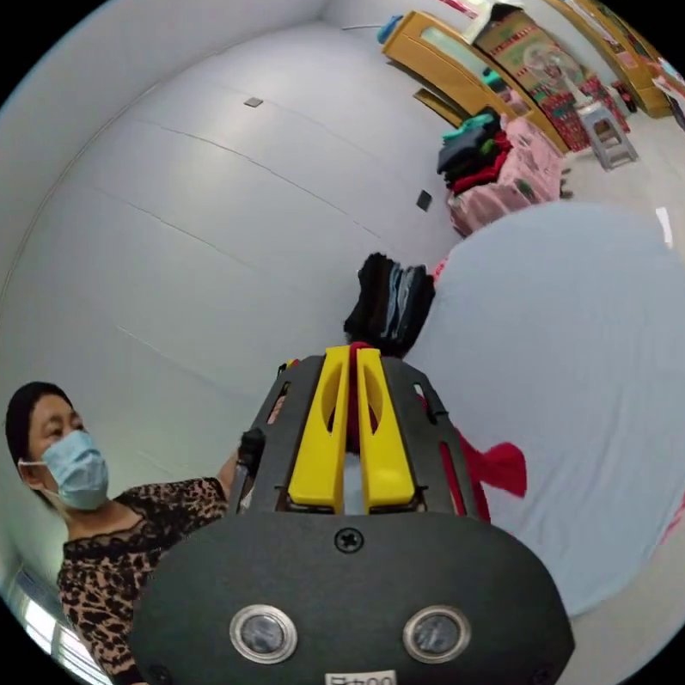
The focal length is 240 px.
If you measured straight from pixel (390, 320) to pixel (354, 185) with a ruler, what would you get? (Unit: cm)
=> 101.6 cm
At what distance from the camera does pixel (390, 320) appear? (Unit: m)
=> 1.158 m
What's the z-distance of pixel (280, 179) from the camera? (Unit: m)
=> 1.323 m
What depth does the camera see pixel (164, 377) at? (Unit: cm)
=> 119.9 cm
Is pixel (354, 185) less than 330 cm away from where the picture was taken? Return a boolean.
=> True
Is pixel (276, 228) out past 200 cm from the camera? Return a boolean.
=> False
